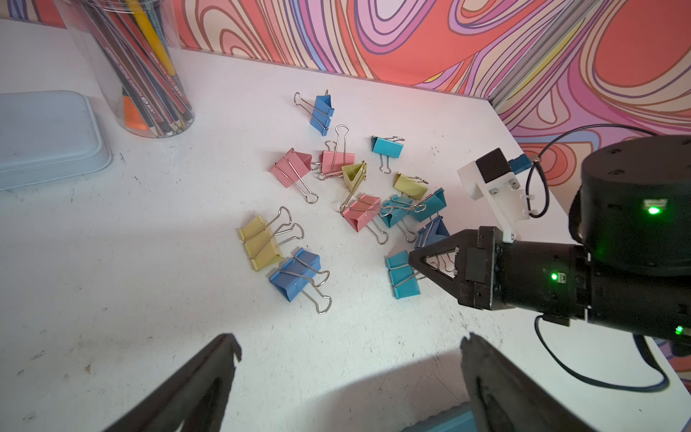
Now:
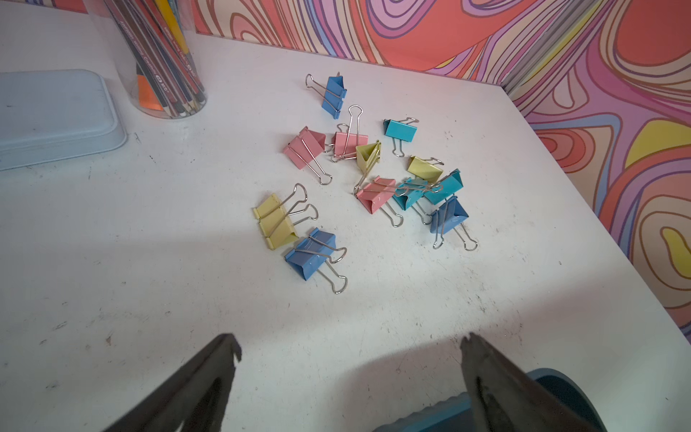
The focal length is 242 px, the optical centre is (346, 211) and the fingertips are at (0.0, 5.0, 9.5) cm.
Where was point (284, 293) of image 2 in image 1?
[268, 315]
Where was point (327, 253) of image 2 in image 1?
[310, 277]
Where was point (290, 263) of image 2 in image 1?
[275, 284]
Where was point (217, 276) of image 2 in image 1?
[200, 299]
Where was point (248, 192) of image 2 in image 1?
[234, 212]
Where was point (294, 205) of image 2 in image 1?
[278, 228]
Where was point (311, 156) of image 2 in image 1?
[297, 176]
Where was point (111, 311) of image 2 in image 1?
[91, 338]
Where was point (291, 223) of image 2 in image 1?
[276, 243]
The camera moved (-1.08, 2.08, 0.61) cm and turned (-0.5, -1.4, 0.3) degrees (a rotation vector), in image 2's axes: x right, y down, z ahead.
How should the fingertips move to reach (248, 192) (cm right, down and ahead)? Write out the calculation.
Same point in image 1: (234, 212)
Lens distortion: small
Corrected for the turn = (234, 212) rotated by (0.5, 1.4, -0.3) degrees = (241, 210)
Disparity in y = 210 − 192 = 18 px
Pixels from centre = 210 − 211 = -1 px
Depth = (focal length × move down − pixels from centre × move ahead) ÷ disparity = (242 × 2.08 − (-1) × 0.61) ÷ 18 = (503.36 − (-0.61)) ÷ 18 = 503.97 ÷ 18 = 28.0 cm
Right of the camera = (x − centre x) × depth ÷ focal length = (248 − 346) × 28.0 ÷ 242 = -11.3 cm
Down from the camera = (y − centre y) × depth ÷ focal length = (192 − 211) × 28.0 ÷ 242 = -2.2 cm
From the fingertips = (right, down, depth) − fingertips = (-11.3, -2.2, 28.0) − (0.0, 5.0, 9.5) = (-11.3, -7.2, 18.5) cm
Would closing now pinch that exact spot? no
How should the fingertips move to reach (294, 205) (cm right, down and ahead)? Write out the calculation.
Same point in image 1: (278, 228)
Lens distortion: small, but non-square pixels can throw off triangulation
Estimated depth ≈ 25.9 cm
Right of the camera = (x − centre x) × depth ÷ focal length = (294 − 346) × 25.9 ÷ 242 = -5.6 cm
Down from the camera = (y − centre y) × depth ÷ focal length = (205 − 211) × 25.9 ÷ 242 = -0.6 cm
From the fingertips = (right, down, depth) − fingertips = (-5.6, -0.6, 25.9) − (0.0, 5.0, 9.5) = (-5.6, -5.6, 16.4) cm
Would closing now pinch that exact spot? no
